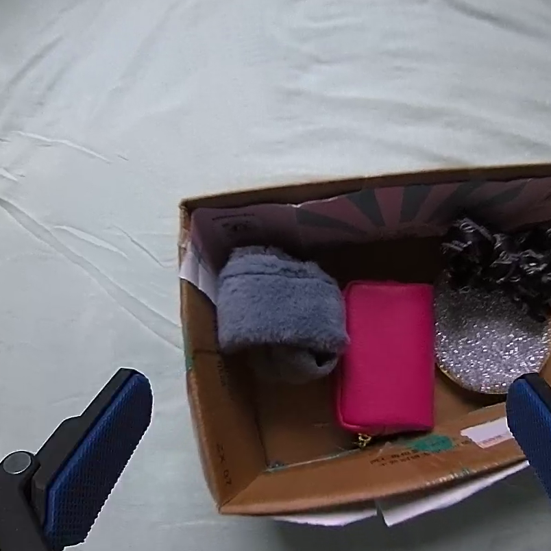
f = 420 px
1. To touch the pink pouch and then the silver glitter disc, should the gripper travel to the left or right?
right
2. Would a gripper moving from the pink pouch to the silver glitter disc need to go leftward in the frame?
no
